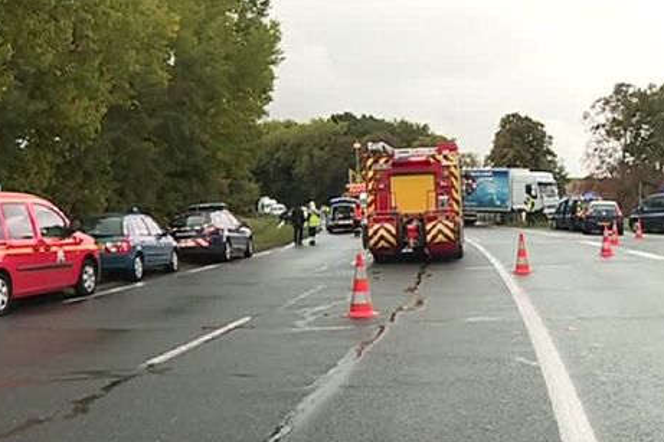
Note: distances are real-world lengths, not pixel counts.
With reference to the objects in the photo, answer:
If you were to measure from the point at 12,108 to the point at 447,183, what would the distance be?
10.5 meters

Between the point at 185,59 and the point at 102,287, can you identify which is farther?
the point at 185,59

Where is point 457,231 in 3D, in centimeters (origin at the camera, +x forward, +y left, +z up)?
(2453, -308, -25)

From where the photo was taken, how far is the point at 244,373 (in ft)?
29.5

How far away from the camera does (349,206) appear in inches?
2023

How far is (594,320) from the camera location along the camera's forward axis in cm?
1202

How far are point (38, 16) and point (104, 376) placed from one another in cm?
1057

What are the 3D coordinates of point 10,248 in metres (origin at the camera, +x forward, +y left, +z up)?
(14.92, 4.77, -0.41)

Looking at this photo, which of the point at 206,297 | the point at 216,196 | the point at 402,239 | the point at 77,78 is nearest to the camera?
the point at 206,297

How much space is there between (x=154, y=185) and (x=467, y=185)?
993cm

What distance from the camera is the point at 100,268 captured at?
1959 centimetres

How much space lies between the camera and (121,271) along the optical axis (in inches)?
818

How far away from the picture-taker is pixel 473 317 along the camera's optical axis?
41.1ft

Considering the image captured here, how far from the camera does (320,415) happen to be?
7179 mm

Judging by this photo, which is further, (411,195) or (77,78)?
(411,195)

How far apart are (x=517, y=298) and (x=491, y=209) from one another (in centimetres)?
4750

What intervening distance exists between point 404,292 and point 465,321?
4164 millimetres

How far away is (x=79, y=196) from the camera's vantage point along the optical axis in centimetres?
2547

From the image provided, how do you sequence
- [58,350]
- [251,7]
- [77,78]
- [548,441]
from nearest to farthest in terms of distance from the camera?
[548,441] < [58,350] < [77,78] < [251,7]

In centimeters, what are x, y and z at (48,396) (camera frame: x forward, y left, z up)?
(820, 231, -143)

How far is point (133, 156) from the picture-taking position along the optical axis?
28.0 m

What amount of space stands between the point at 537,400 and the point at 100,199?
2013 cm

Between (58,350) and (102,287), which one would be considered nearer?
(58,350)
